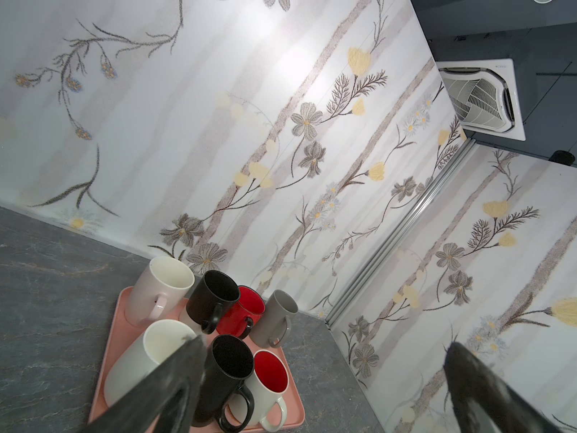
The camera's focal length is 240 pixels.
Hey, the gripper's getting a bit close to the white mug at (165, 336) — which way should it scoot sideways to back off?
right
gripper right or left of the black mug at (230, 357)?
right
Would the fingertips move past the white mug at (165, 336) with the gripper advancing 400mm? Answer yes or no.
yes
